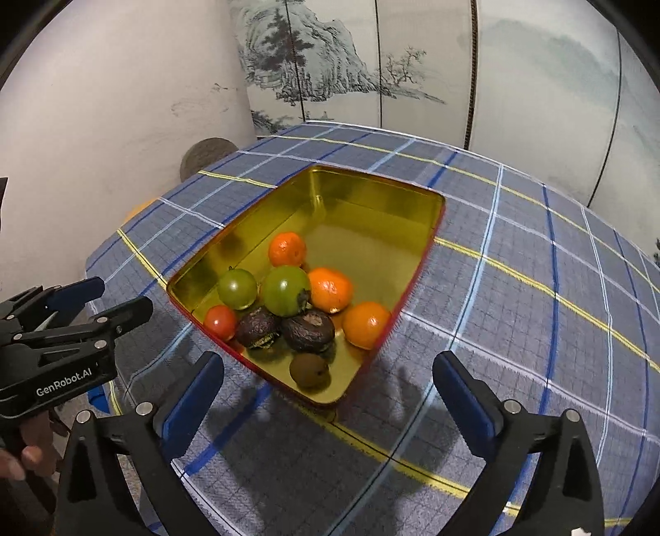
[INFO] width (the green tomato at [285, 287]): 3 centimeters
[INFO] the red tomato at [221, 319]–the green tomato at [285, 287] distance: 6 centimeters
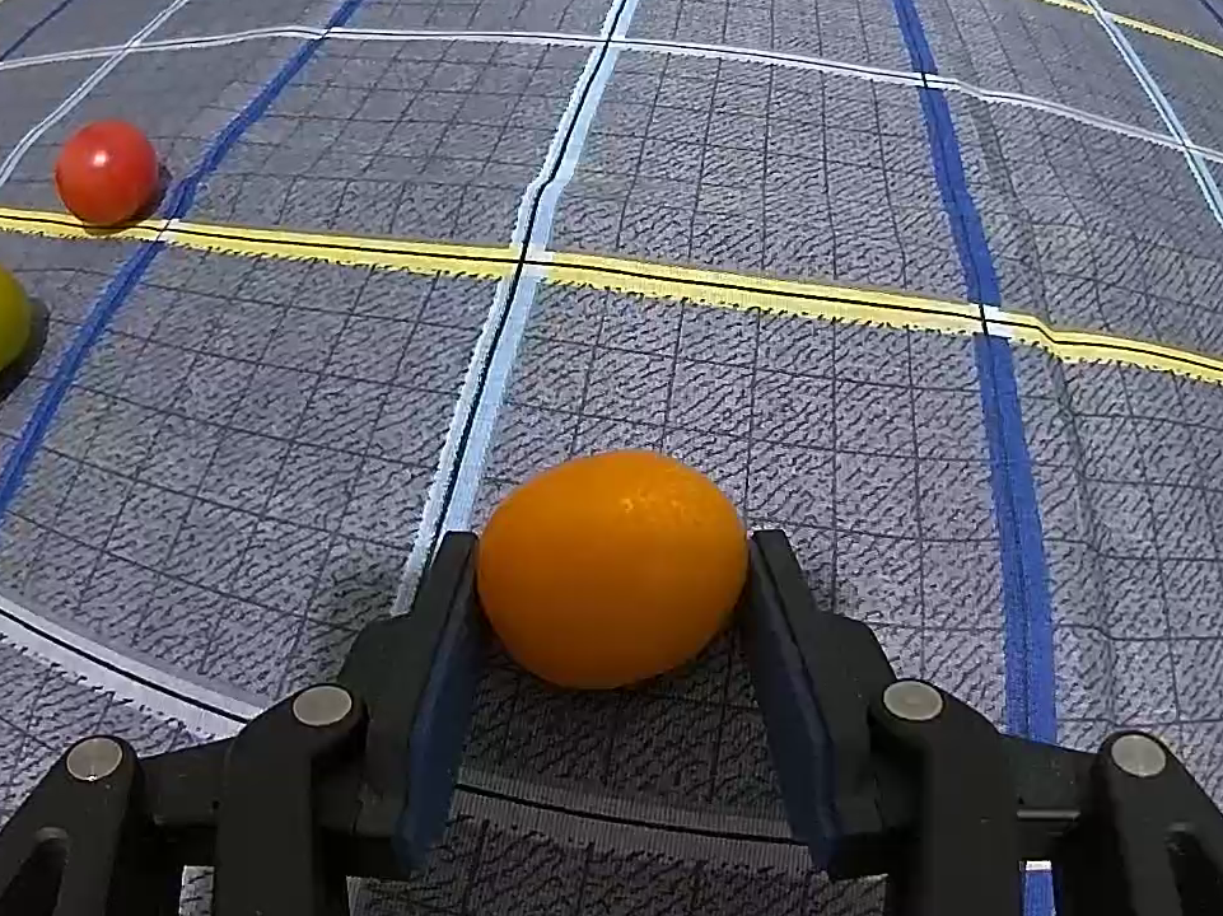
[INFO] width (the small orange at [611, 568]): 4 centimeters
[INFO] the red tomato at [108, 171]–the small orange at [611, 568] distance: 17 centimeters
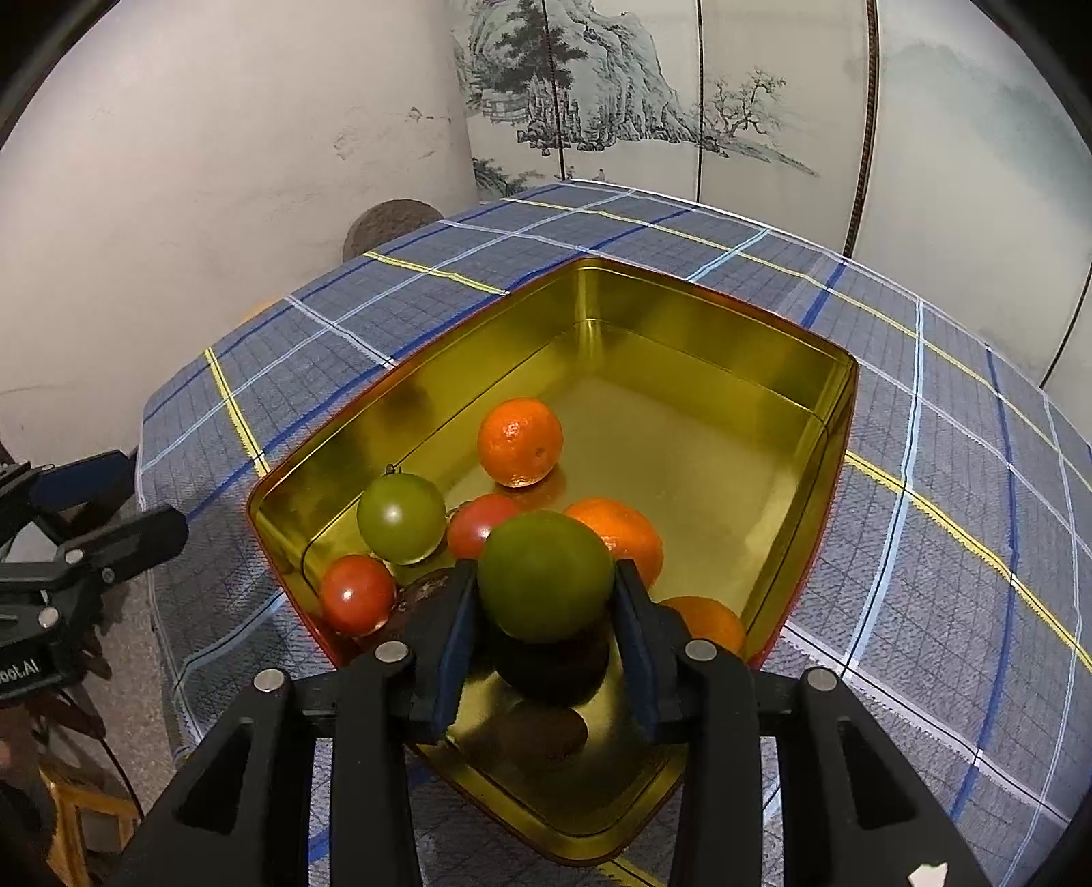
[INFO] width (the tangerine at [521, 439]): 4 centimeters
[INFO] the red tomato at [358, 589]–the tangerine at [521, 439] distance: 9 centimeters
